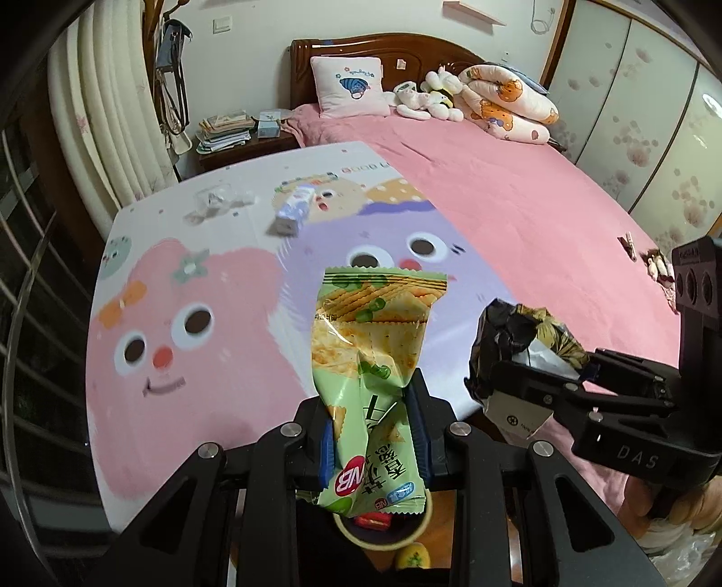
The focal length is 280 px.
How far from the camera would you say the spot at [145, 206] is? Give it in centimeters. about 44.7cm
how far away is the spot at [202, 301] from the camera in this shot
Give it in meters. about 0.330m
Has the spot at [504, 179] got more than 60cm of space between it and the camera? yes
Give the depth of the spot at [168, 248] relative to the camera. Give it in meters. about 0.379m
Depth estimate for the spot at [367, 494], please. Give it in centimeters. about 9.7cm
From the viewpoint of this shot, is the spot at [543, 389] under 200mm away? yes
